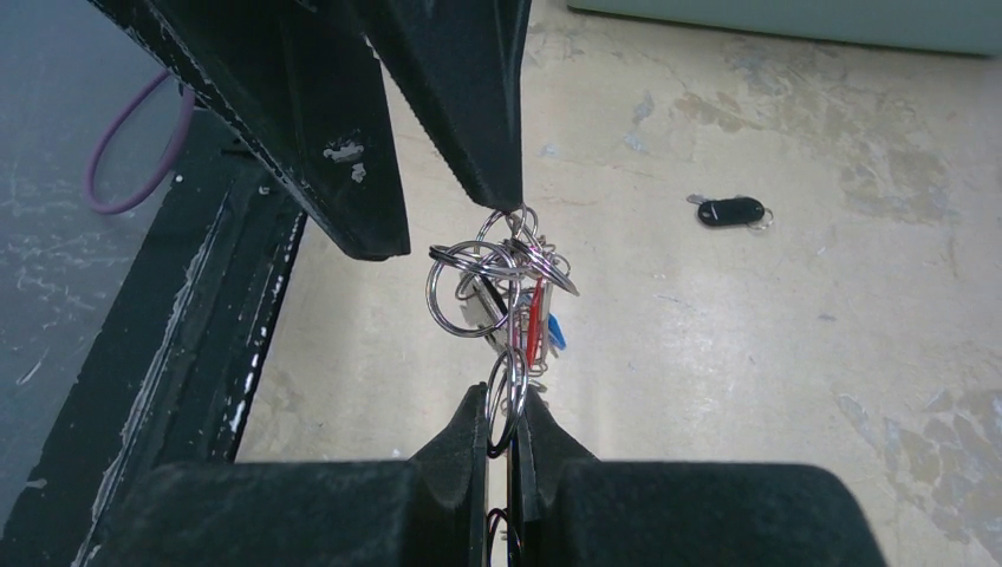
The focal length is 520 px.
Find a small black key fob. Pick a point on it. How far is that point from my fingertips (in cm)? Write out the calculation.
Where the fingertips would meet: pixel (503, 381), depth ≈ 14.8 cm
Small black key fob: pixel (735, 212), depth ≈ 37.5 cm
Ahead = object depth - fingertip depth = 37.5 - 14.8 = 22.7 cm
Right of the fingertips ≈ 16.7 cm
Down from the fingertips ≈ -8.4 cm
Total distance = √(ahead² + right² + down²) = √(22.7² + 16.7² + (-8.4)²) = 29.4 cm
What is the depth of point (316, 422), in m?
0.315
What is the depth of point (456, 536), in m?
0.048
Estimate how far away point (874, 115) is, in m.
0.424
